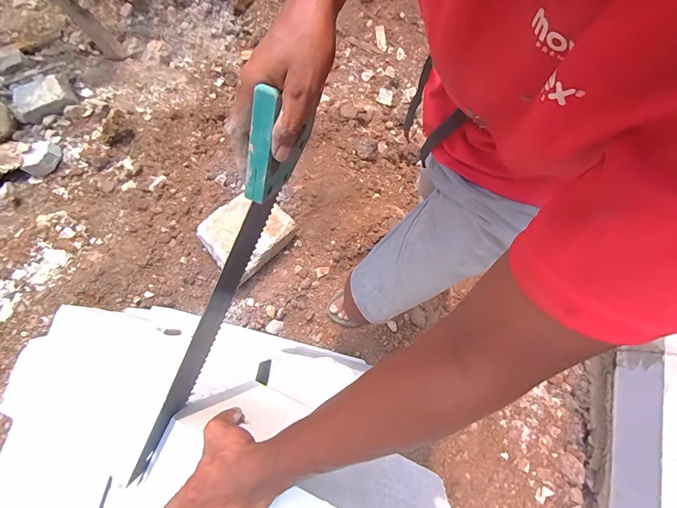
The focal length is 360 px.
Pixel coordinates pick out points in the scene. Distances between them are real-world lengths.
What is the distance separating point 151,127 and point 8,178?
0.466m

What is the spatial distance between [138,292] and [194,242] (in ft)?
0.672

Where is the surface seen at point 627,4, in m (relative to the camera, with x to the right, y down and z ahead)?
(0.120, -0.104, 0.148)

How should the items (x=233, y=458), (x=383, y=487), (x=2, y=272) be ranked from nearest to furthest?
(x=233, y=458) < (x=383, y=487) < (x=2, y=272)

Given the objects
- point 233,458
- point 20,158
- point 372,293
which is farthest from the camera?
point 20,158

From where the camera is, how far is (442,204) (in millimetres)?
562

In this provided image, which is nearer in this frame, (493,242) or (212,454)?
(212,454)

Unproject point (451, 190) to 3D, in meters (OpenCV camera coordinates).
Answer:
(0.172, -0.096, 0.542)

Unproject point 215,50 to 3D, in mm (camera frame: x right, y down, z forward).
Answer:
(-534, -887, 1552)

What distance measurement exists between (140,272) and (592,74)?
1.115 m

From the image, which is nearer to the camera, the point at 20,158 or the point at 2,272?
the point at 2,272

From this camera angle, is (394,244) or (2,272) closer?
(394,244)

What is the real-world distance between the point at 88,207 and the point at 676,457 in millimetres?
1834

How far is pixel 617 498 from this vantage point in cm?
101.3

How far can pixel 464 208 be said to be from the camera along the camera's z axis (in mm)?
523

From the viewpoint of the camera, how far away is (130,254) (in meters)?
1.032

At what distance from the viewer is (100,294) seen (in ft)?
3.181

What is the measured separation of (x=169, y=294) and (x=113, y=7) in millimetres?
1428

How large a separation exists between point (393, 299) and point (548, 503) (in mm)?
1064

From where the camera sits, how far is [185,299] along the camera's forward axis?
1.037 meters

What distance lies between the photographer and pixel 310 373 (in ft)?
2.085

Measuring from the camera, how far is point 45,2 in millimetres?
1583

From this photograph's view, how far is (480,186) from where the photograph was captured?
0.520 metres
